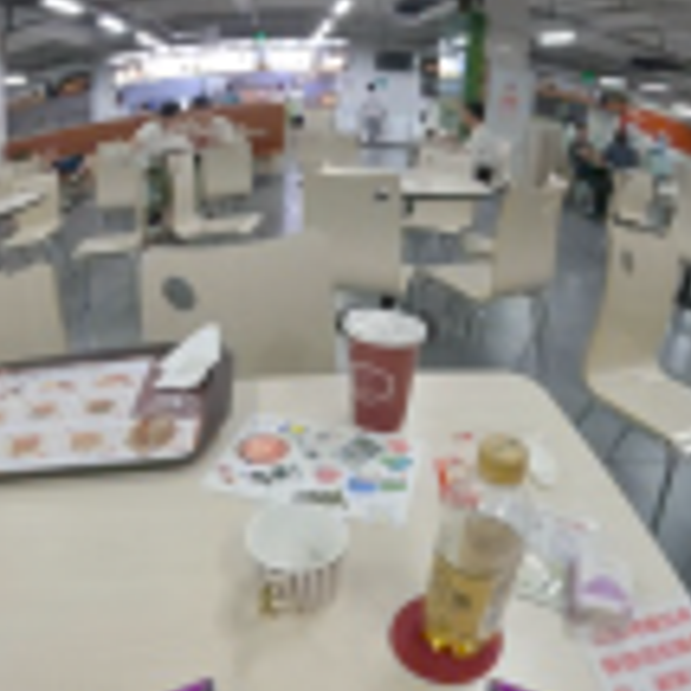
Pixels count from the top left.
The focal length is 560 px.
Distance of the tray at x=67, y=416 from the lens? (Unit: mm) Somewhere near 665 millimetres.
What is the Euclidean distance between the white table at x=87, y=636 and the red paper cup at x=384, y=371? (Unit: mm) roughly 397 millimetres
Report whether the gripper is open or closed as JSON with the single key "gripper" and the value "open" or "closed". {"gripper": "open"}
Quick one: the white table at x=87, y=636 or the red paper cup at x=384, y=371, which is farther out from the camera? The red paper cup is more distant.
What's the straight distance from the tray at x=67, y=416 over to the point at x=410, y=584? (Unit: mm) The distance is about 485 millimetres.
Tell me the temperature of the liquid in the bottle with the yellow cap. I can't tell the liquid's temperature from a photo.
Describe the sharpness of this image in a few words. Blurry and low resolution
